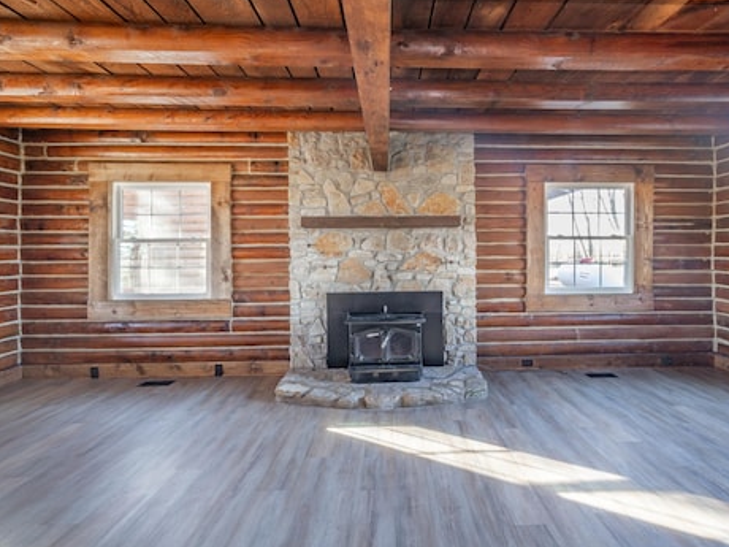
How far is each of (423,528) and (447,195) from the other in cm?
359

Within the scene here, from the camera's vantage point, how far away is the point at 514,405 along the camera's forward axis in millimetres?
3988

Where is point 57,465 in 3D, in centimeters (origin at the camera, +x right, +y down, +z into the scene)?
(-211, 133, 324)

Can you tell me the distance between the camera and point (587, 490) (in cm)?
256

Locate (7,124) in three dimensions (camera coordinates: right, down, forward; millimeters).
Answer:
(-3575, -1521, 4557)

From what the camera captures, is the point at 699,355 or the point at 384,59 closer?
the point at 384,59

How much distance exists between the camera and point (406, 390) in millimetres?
4142

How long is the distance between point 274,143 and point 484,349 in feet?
11.7

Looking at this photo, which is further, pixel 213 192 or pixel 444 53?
pixel 213 192

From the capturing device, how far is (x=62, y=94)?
3725 mm

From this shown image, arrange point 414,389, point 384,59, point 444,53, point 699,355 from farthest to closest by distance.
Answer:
point 699,355 > point 414,389 > point 444,53 > point 384,59

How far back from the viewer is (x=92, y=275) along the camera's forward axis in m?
5.31

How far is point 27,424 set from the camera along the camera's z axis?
4.01 metres

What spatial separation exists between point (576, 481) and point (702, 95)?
3366 mm

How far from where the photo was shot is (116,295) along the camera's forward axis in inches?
211

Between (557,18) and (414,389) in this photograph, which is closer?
(557,18)

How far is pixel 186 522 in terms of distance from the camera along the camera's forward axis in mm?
2505

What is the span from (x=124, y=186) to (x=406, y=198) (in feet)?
11.2

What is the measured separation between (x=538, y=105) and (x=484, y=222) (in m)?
1.65

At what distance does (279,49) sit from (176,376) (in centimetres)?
402

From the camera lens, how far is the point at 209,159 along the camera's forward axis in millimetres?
5215

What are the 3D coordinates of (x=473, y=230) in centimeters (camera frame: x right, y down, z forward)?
(134, -53, 500)

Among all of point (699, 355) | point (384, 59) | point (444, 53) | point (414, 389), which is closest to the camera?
point (384, 59)
